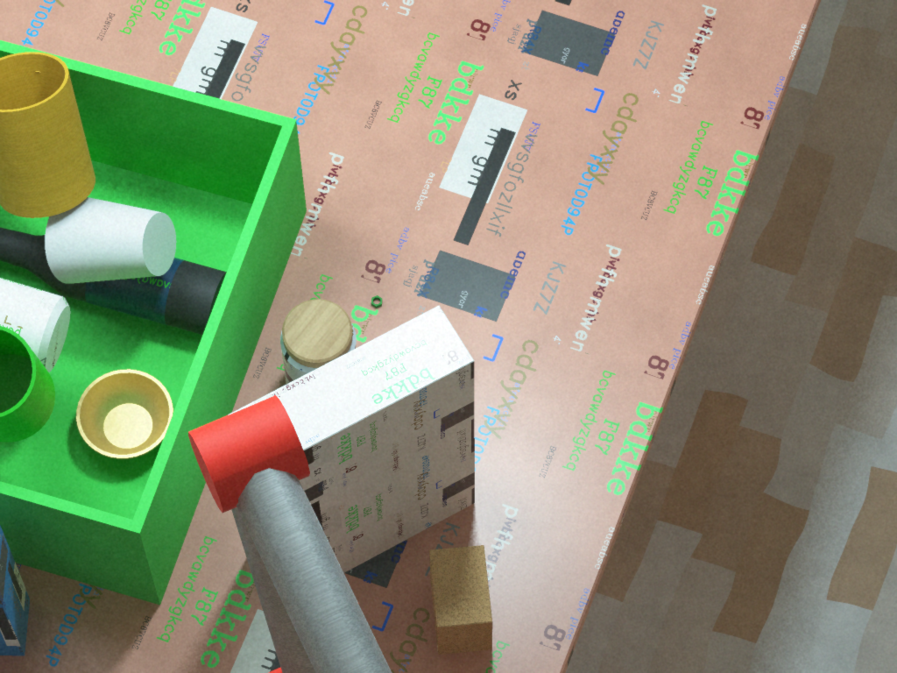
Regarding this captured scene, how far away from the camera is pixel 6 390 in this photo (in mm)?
2470

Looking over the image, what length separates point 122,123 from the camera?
2621 millimetres

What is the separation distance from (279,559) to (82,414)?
575 millimetres

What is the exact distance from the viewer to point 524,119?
8.945 feet

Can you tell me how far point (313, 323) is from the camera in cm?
252.0

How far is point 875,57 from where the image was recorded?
3470mm

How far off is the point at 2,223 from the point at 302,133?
0.946 ft

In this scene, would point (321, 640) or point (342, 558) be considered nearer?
point (321, 640)

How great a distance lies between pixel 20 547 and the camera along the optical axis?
8.206 ft

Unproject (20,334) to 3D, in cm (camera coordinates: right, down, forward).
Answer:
(-36.1, -0.2, 247.6)

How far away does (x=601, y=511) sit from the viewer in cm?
256.0

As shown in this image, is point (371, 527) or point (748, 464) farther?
point (748, 464)

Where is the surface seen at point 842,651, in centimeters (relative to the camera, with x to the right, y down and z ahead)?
(42.4, 33.9, 315.7)

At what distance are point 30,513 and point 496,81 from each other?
63.8cm

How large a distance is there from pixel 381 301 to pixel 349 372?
14.09 inches

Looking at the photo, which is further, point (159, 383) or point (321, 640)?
point (159, 383)

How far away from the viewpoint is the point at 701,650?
3159 millimetres
